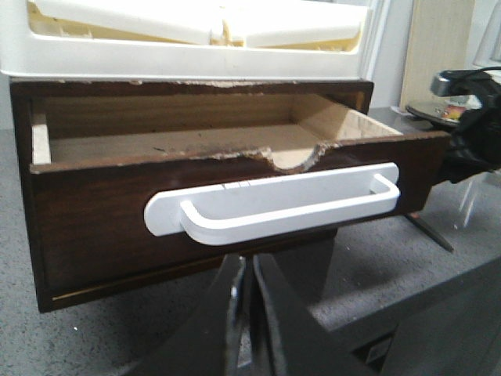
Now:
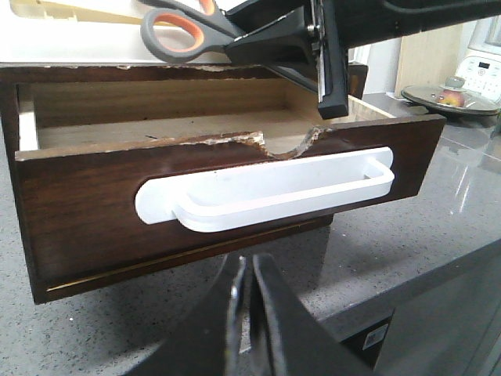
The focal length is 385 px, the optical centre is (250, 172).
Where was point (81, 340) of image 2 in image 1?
[84, 349]
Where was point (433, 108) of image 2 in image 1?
[437, 123]
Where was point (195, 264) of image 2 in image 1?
[199, 275]
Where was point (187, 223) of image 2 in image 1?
[194, 236]
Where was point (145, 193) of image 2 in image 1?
[154, 205]
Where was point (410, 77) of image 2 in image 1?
[415, 91]
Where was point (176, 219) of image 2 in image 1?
[184, 232]
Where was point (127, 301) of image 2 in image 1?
[132, 311]
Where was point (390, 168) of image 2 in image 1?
[395, 183]
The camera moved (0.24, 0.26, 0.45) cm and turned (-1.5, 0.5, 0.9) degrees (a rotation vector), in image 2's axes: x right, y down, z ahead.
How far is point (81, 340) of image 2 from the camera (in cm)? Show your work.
Match in image 1: (84, 349)
Lens distortion: small
Without the rotation = (84, 349) rotated by (1.5, -0.5, -0.9) degrees = (85, 340)
Disparity in x = 85 - 81 = 4 px, too small to triangulate
Depth by eye ≈ 32.6 cm
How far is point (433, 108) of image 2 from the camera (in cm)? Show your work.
Match in image 1: (437, 123)
Lens distortion: small
Without the rotation = (437, 123) rotated by (1.5, -0.5, -0.9) degrees = (433, 110)
Disparity in y = 110 - 108 = 2 px, too small to triangulate
Depth by eye ≈ 110.2 cm
